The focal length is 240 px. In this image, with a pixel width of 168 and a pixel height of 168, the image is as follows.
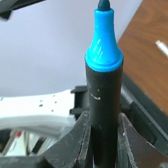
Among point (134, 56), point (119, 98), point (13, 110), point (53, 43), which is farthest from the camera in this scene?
point (53, 43)

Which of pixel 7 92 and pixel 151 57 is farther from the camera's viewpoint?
pixel 7 92

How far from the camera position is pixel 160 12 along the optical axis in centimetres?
59.9

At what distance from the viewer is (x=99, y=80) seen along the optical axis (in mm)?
99

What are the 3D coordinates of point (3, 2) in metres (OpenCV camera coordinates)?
(-0.057, -0.057, 0.174)

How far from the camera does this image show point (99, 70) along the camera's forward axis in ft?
0.315

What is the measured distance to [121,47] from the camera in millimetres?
710

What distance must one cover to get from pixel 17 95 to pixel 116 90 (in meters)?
0.705

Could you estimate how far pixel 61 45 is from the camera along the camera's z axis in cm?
73.2

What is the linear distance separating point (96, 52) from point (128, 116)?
1.503ft

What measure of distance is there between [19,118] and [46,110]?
2.28 inches

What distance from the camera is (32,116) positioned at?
0.475 metres

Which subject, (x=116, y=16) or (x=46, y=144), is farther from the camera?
(x=46, y=144)

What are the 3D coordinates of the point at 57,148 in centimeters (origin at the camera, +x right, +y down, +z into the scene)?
(-1.0, 2.4, 9.0)

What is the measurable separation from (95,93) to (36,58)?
2.126 feet

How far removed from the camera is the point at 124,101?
1.926ft

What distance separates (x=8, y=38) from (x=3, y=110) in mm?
273

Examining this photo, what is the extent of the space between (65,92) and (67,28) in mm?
288

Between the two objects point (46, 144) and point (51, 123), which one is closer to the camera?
point (51, 123)

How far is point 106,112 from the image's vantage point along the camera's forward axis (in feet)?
0.359

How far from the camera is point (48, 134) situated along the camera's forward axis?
0.783m

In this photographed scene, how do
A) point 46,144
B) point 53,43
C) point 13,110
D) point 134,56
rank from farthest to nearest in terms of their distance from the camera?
1. point 46,144
2. point 53,43
3. point 134,56
4. point 13,110

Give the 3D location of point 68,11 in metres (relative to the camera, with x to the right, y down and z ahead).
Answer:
(-0.043, -0.208, 0.691)
